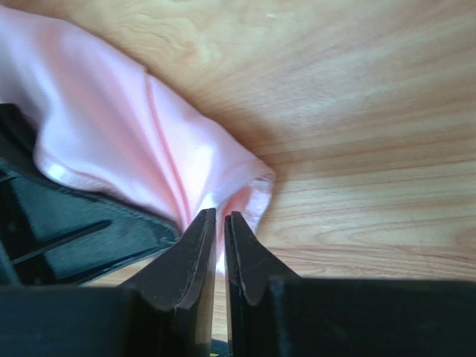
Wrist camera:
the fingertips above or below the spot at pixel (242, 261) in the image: above
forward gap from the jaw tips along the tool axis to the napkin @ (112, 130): 6 centimeters
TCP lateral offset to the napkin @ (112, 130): left 5 centimeters
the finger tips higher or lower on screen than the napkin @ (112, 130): lower
